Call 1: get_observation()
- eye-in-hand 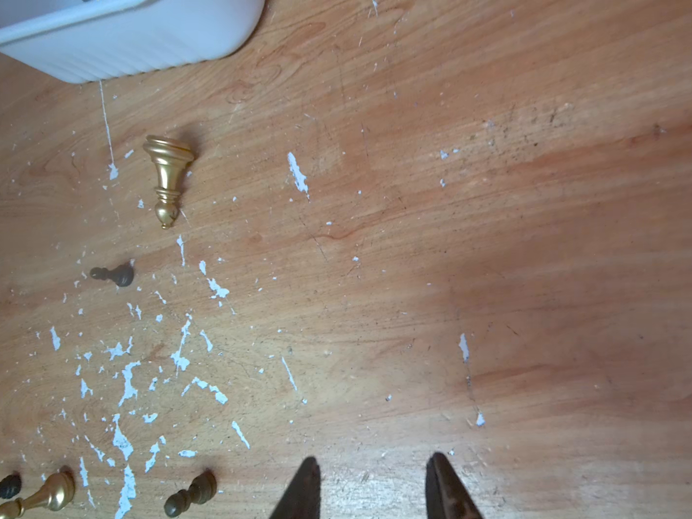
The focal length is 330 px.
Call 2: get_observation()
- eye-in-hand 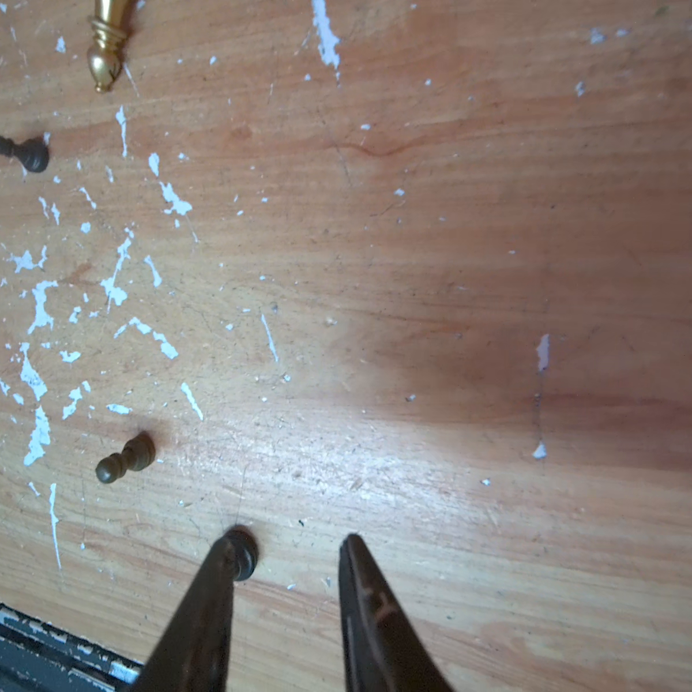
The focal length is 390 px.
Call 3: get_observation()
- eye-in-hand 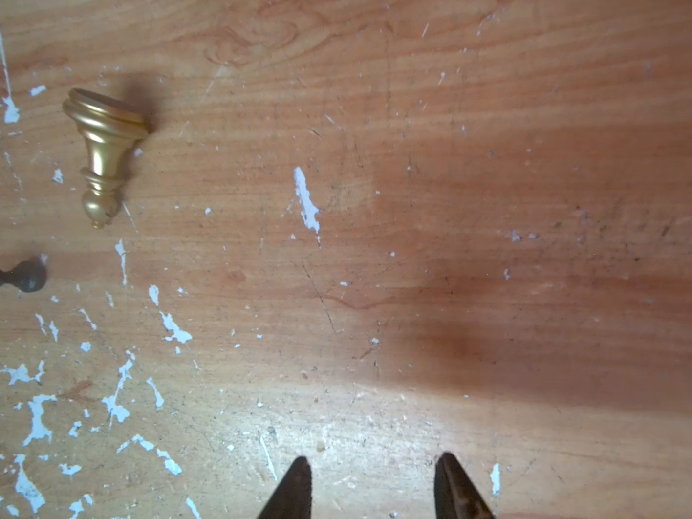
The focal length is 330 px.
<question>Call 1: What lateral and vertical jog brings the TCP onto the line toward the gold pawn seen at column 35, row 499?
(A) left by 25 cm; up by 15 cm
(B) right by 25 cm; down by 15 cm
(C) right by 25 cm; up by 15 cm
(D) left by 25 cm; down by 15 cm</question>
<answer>D</answer>
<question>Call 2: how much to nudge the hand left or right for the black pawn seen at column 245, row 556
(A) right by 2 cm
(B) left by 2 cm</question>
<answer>B</answer>
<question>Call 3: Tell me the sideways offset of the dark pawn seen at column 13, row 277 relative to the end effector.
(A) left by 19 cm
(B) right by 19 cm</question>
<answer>A</answer>
